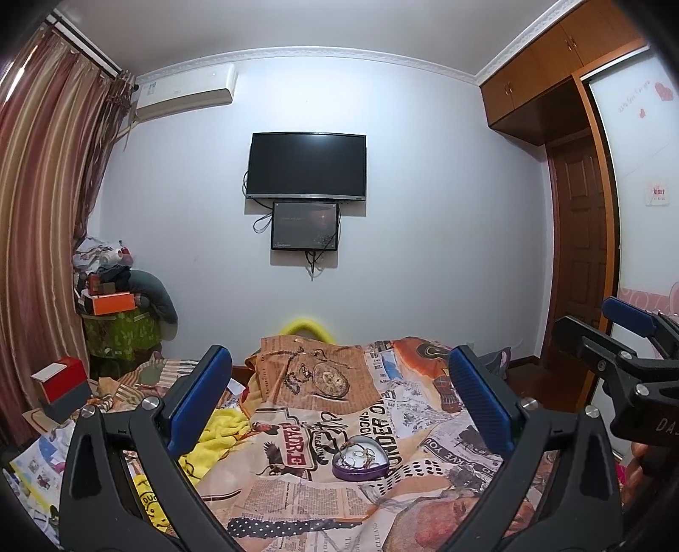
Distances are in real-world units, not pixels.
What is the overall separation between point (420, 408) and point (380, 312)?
1.093 meters

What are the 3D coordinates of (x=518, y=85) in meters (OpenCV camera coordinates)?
(1.254, -1.323, 1.150)

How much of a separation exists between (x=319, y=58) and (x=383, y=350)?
2.027 metres

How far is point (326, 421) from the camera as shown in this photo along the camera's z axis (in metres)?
0.577

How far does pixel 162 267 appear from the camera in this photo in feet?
4.884

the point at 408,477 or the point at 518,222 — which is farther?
the point at 518,222

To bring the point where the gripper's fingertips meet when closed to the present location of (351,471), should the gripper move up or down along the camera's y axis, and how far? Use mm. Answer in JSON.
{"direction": "down", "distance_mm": 303}

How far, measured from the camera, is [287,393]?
2.201 ft

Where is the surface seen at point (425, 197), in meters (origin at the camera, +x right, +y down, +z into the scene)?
(0.572, -0.509, 1.642)

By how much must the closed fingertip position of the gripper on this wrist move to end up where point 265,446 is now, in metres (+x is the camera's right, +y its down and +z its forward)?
(-0.144, 0.297, 0.275)

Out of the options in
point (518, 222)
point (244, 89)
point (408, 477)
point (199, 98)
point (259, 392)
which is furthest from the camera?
point (518, 222)

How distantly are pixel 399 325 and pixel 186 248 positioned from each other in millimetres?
1518

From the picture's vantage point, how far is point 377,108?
156.0cm

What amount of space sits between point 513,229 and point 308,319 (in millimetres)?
1714

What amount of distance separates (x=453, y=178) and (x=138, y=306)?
2.245 metres

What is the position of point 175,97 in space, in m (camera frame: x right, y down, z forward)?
(-1.179, -1.253, 1.257)

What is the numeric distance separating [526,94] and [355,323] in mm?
2009

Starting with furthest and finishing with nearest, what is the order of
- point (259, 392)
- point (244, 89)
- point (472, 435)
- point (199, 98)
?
point (244, 89), point (199, 98), point (259, 392), point (472, 435)

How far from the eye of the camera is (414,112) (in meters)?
1.589

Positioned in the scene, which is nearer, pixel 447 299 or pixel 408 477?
pixel 408 477

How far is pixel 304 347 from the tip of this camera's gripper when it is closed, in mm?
790

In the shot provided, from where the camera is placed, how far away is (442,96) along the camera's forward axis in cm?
159.8

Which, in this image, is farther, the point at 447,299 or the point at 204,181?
the point at 447,299

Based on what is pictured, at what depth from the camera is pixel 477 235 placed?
170.3 cm

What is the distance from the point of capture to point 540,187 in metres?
1.746

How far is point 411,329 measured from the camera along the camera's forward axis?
1.705 m

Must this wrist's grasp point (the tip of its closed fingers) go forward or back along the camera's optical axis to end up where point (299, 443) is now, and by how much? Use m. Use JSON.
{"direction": "forward", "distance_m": 0.296}
